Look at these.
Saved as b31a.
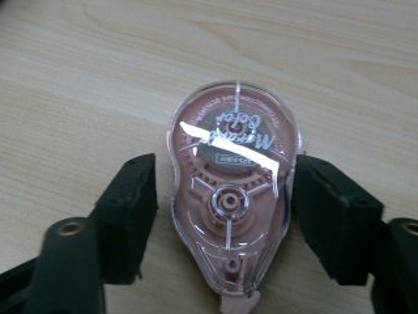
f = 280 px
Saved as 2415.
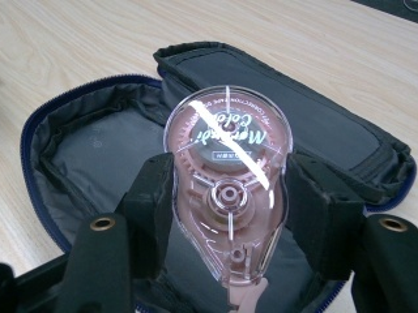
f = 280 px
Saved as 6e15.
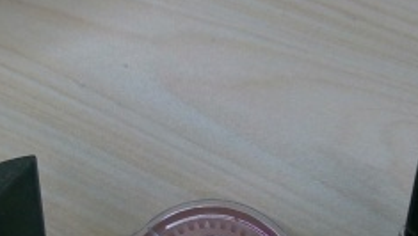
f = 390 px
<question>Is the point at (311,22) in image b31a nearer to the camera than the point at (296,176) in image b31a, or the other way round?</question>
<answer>The point at (296,176) in image b31a</answer>
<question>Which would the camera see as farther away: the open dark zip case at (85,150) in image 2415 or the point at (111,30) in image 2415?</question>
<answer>The point at (111,30) in image 2415</answer>
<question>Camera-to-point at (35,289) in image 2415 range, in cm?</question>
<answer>6.2 centimeters</answer>
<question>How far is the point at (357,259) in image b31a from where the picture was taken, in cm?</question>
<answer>6.9 centimeters</answer>
